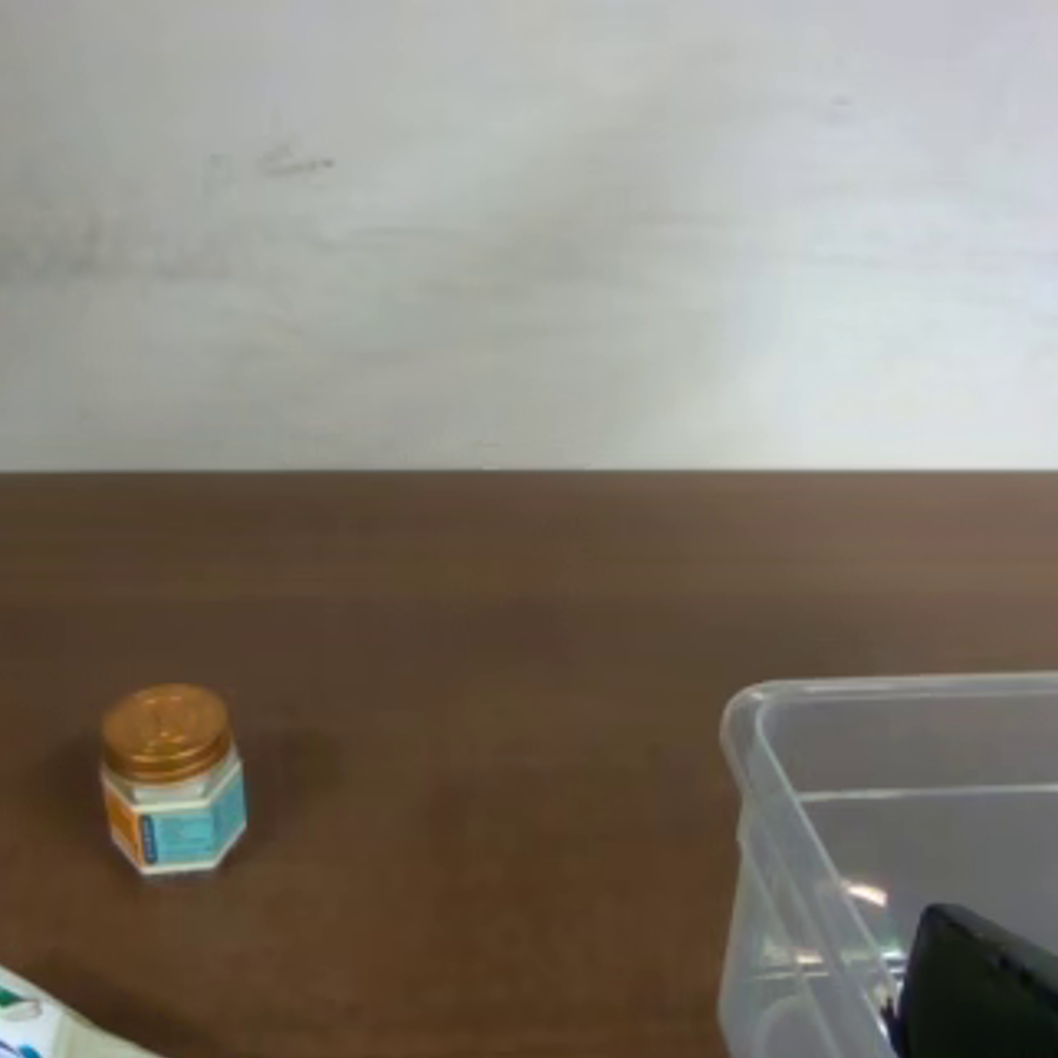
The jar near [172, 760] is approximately 42 millimetres in width.
